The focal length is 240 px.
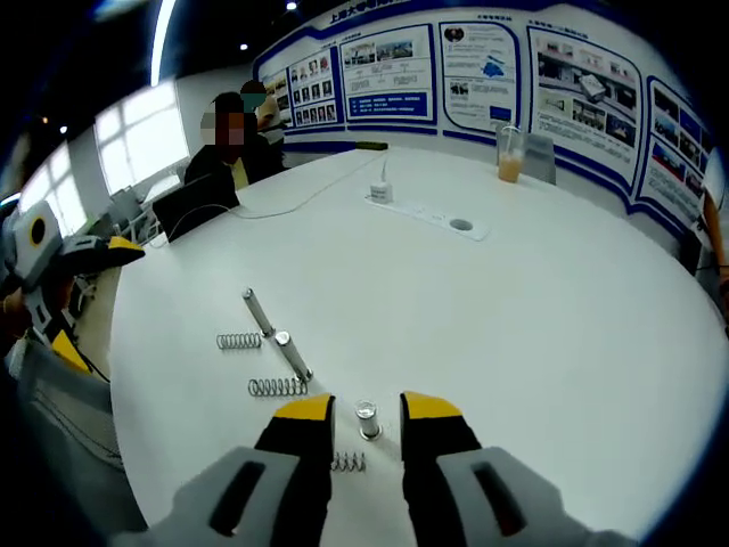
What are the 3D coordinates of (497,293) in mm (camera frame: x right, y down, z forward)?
(154, 14, 257)

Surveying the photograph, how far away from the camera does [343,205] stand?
0.468 meters

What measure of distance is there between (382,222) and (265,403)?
0.327 metres

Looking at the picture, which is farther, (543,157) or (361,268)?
(543,157)

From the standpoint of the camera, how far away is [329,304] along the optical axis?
0.264 m

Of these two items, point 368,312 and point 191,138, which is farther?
point 191,138

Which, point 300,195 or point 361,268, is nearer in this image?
point 361,268

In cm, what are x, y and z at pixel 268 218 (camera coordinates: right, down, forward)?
(-21.3, -13.5, 46.3)

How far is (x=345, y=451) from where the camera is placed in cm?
14.6

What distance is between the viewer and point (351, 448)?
0.148m

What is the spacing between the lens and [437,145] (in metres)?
1.930

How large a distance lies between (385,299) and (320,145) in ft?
11.201

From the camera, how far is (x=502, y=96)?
1.222 meters

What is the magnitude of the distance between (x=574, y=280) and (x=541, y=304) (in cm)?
10.4

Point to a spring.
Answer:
(350, 460)

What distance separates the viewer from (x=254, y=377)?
196 mm

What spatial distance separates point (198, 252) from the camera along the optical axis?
0.391m

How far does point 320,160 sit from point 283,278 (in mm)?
742
